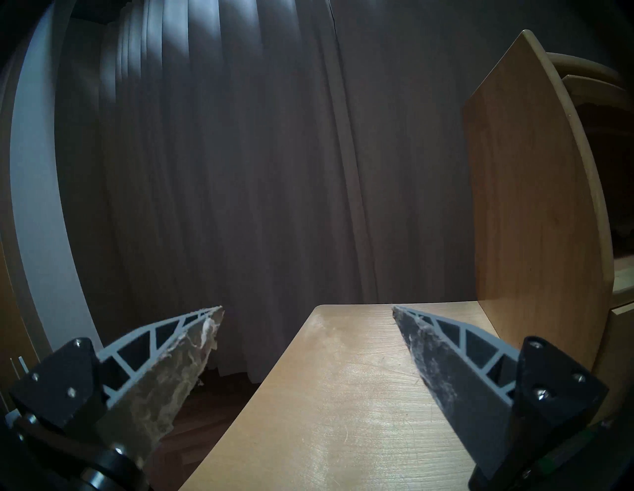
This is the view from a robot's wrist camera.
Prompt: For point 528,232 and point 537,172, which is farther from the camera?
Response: point 528,232

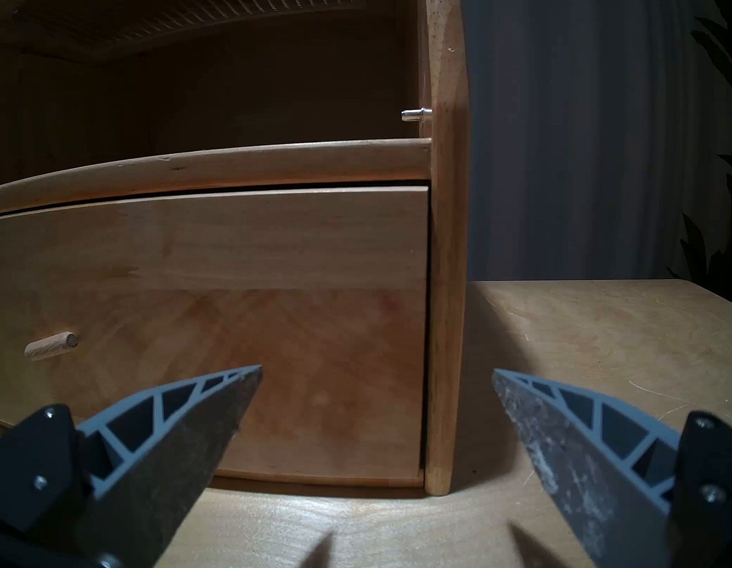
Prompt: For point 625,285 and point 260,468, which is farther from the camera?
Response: point 625,285

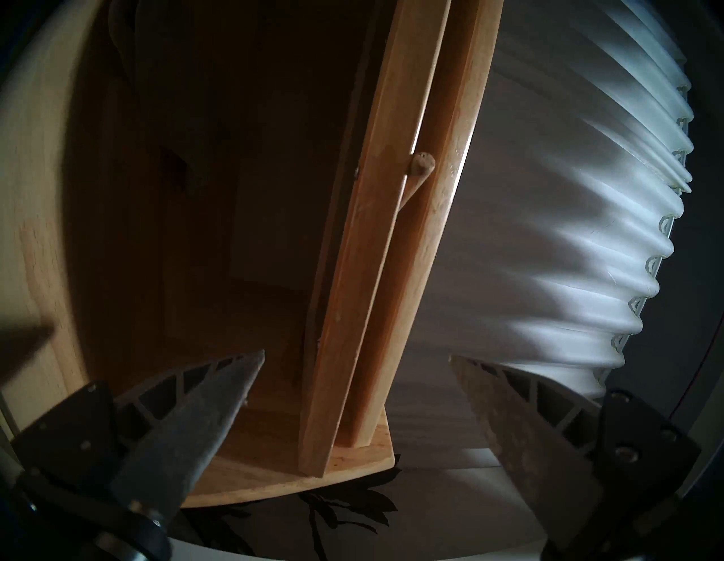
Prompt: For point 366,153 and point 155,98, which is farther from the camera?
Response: point 155,98

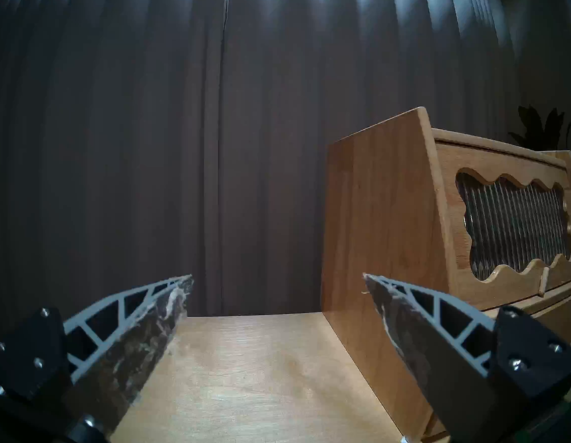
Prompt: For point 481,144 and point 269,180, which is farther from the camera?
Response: point 269,180

